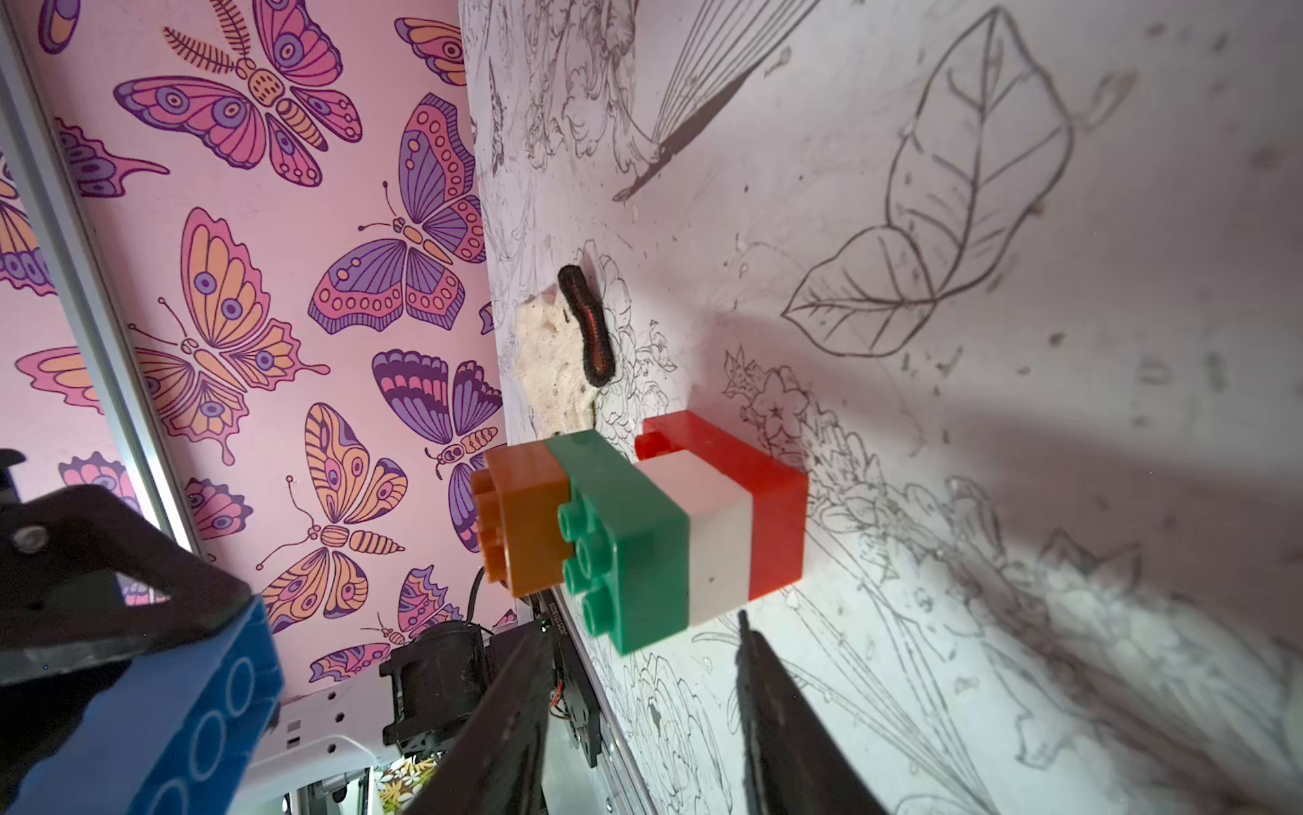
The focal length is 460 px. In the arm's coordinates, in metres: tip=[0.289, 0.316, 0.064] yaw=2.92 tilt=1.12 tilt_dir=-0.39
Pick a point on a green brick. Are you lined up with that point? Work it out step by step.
Green brick: pixel (621, 521)
Going straight down, the gripper lands at: (841, 577)
Gap right in the picture ≈ -0.020 m
Gap up in the picture ≈ 0.019 m
Picture right, in the arm's axes = (cos(yaw), sin(yaw)) = (cos(2.92), sin(2.92)) = (-0.976, 0.220)
Picture up, in the arm's axes = (-sin(yaw), cos(yaw)) = (-0.220, -0.976)
Move = gap right * picture right + gap up * picture up = -0.020 * (-0.976, 0.220) + 0.019 * (-0.220, -0.976) = (0.015, -0.023) m
Goal = tip + move = (0.289, 0.316) + (0.015, -0.023) = (0.304, 0.293) m
Length of the move = sqrt(0.015^2 + (-0.023)^2) = 0.027 m
Lined up (within 0.02 m)? 0.027 >= 0.02, so no
